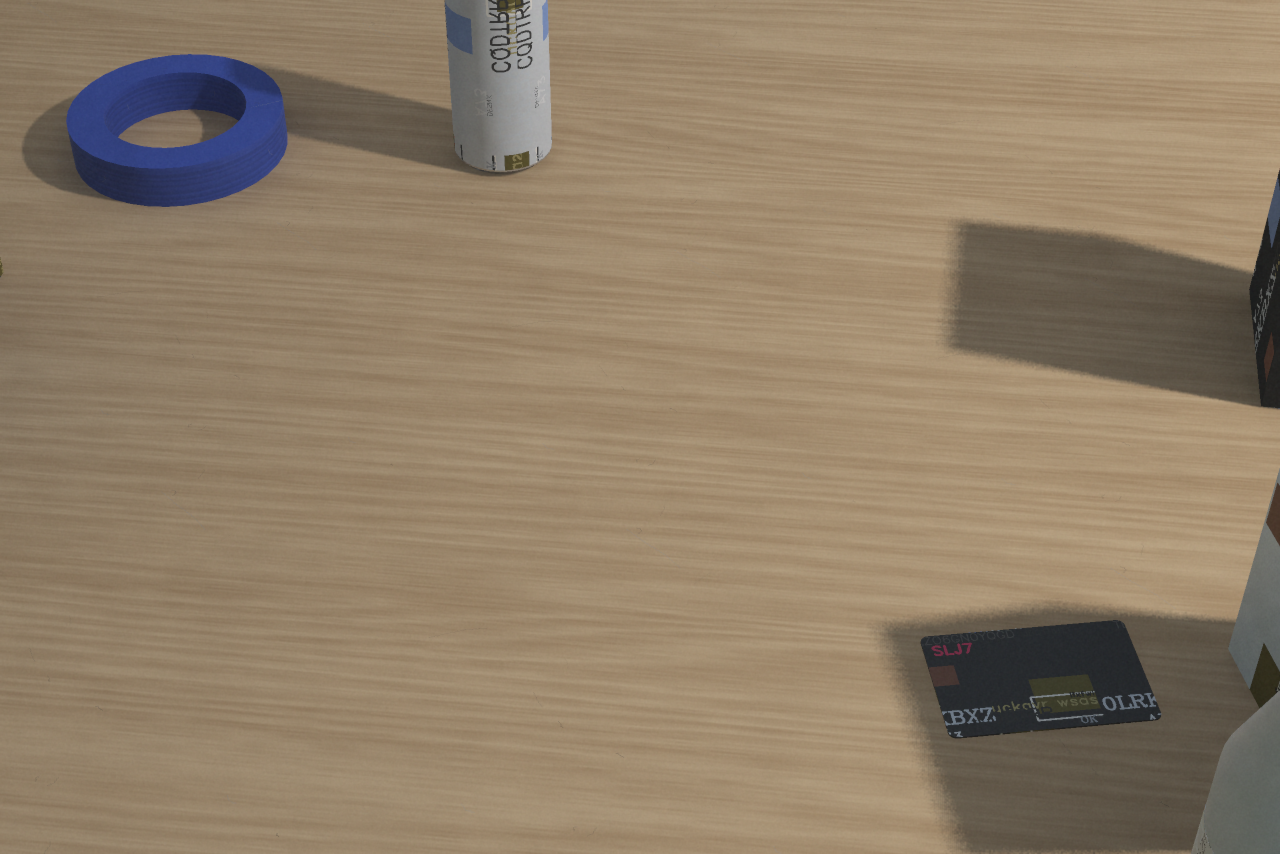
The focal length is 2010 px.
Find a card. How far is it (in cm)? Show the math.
Location: (1038, 679)
Edge pixels: (934, 688), (1142, 669)
Span in pixels = √((1142 - 934)² + (688 - 669)²) = 209 px
Actual span ≈ 8.6 cm
Distance from the camera = focal length · actual span / span in pixels = 2010 · 8.6 / 209 = 82.7 cm
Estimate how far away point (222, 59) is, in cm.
112.4
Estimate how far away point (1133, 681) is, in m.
0.807
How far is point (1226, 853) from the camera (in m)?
0.595
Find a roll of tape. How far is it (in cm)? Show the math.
Location: (181, 165)
Edge pixels: (71, 145), (284, 115)
Span in pixels = √((284 - 71)² + (145 - 115)²) = 215 px
Actual span ≈ 11.2 cm
Distance from the camera = focal length · actual span / span in pixels = 2010 · 11.2 / 215 = 104.7 cm
